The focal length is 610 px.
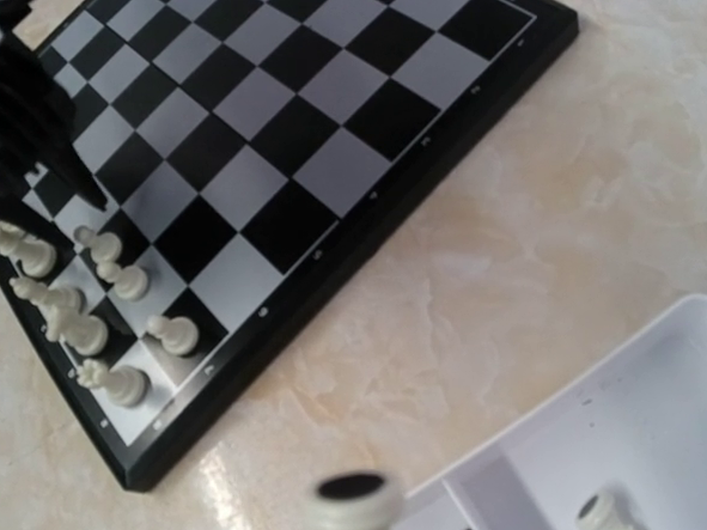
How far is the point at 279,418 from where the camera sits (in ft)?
0.790

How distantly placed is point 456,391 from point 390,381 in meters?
0.026

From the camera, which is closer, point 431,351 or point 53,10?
point 431,351

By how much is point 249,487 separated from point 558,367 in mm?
129

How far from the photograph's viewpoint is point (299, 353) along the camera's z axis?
0.249 meters

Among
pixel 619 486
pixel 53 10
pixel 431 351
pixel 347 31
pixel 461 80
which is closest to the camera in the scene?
pixel 619 486

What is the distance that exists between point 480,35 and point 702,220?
125 millimetres

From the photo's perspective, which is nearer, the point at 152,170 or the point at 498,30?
the point at 498,30

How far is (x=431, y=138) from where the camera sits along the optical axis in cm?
24.9

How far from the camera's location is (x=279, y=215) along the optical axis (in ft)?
0.842

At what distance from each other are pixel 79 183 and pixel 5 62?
0.114 metres

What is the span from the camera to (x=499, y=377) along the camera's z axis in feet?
0.726

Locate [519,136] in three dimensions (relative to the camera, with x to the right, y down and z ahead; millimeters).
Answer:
(72, -55, 255)

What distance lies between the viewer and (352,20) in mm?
286

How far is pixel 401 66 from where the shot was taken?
267 millimetres

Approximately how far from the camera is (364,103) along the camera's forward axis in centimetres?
26.5

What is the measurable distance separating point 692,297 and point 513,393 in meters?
0.073

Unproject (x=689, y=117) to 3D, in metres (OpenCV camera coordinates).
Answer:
(0.142, -0.063, 0.235)

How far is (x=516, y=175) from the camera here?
0.249 metres

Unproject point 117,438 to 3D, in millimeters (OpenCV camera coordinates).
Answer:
(-99, 72, 241)

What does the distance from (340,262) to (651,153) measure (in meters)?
0.136

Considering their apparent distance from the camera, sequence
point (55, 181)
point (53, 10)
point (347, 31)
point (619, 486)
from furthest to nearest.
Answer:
1. point (53, 10)
2. point (55, 181)
3. point (347, 31)
4. point (619, 486)

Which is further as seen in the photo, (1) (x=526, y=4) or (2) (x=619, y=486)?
(1) (x=526, y=4)
